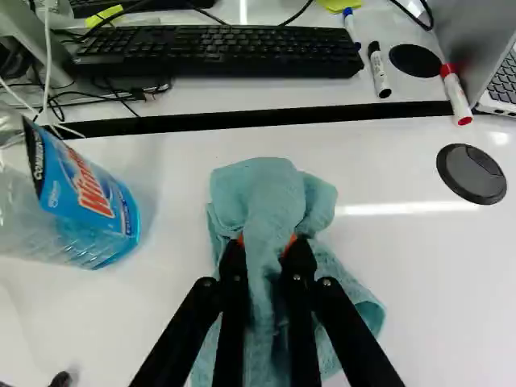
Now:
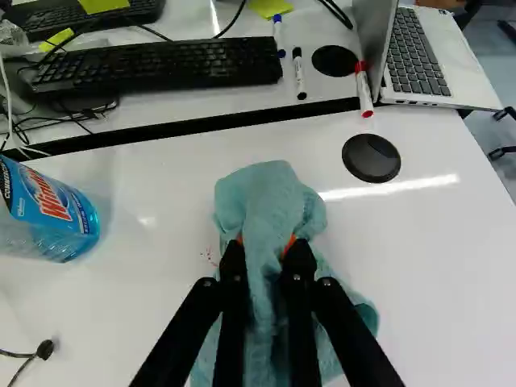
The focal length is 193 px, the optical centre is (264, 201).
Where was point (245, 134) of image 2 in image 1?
[317, 131]
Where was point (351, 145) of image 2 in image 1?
[448, 155]
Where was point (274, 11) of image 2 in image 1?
[344, 5]
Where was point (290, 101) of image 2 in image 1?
[371, 98]
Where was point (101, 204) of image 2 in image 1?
[145, 200]
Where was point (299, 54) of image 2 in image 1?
[377, 48]
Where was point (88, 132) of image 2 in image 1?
[134, 115]
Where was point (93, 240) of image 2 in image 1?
[132, 244]
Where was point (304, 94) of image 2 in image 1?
[388, 91]
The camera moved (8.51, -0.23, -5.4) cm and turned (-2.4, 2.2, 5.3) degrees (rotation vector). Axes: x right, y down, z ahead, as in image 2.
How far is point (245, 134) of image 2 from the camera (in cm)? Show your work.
Match in image 1: (317, 131)
Lens distortion: small
Corrected for the turn = (317, 131) rotated by (2.4, -2.2, -5.3) degrees = (303, 118)
Parallax in x = 303 - 245 = 58 px
Pixels from centre = 303 - 264 = 39 px
Depth = (focal length * move right - pixels from centre * move ahead) / parallax = (193 * 8.51 - 39 * (-5.4)) / 58 = (1642.43 - (-210.6)) / 58 = 1853.03 / 58 = 31.9 cm
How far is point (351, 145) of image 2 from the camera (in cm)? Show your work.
Match in image 1: (448, 155)
Lens distortion: small
Corrected for the turn = (448, 155) rotated by (2.4, -2.2, -5.3) degrees = (431, 132)
Parallax in x = 431 - 351 = 80 px
Pixels from centre = 431 - 264 = 167 px
Depth = (focal length * move right - pixels from centre * move ahead) / parallax = (193 * 8.51 - 167 * (-5.4)) / 80 = (1642.43 - (-901.8)) / 80 = 2544.23 / 80 = 31.8 cm
